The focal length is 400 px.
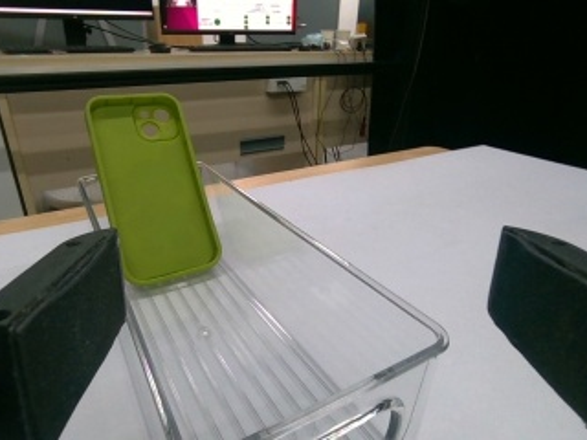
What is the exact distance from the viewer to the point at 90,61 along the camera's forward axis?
1.249 meters

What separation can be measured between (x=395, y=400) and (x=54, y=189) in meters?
1.487

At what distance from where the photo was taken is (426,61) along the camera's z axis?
1.523 m

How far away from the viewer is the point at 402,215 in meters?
0.429

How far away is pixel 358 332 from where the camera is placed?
0.186 metres

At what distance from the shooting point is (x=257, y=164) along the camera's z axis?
5.716 feet

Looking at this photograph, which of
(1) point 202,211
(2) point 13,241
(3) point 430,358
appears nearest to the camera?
(3) point 430,358

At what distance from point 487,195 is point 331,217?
0.676 ft

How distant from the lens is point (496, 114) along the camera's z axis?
143.5 cm

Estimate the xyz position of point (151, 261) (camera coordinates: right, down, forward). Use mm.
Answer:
(-106, 31, 288)

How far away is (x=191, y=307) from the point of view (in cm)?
26.7

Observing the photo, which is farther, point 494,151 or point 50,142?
point 50,142

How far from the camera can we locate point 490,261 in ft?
1.132

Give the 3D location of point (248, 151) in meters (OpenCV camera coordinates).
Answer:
(-0.195, -0.295, 1.697)

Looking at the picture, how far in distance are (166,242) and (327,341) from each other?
0.151 metres

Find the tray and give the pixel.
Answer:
(415, 343)

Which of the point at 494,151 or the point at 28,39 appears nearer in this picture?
the point at 494,151

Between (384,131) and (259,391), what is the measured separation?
157.8cm
